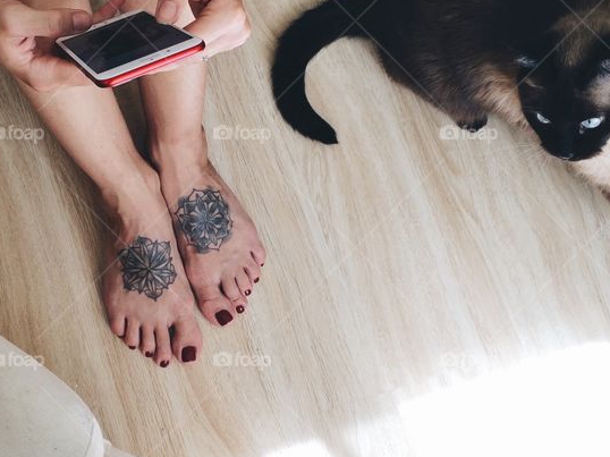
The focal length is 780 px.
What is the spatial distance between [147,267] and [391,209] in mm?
363

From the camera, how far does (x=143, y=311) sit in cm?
106

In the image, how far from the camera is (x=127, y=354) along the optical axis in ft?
3.53

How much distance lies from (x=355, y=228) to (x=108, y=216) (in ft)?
1.17

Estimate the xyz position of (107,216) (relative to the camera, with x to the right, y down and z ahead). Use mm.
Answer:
(-286, -18, 1100)

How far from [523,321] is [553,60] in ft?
1.21

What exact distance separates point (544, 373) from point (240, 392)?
42 cm

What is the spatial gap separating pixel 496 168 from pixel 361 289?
0.88ft

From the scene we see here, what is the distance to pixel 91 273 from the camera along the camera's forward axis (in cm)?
110

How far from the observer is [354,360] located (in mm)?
1108

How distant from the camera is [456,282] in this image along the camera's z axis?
3.75 feet

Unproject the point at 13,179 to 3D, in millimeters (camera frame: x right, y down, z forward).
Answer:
(-428, -71, 1103)

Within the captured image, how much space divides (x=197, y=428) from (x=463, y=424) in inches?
14.3

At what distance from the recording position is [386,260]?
1.14 metres

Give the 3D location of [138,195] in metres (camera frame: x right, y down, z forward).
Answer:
(-0.23, -0.05, 1.05)

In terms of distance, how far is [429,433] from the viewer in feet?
3.61

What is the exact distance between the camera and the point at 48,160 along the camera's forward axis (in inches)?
43.8

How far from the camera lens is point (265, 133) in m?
1.15
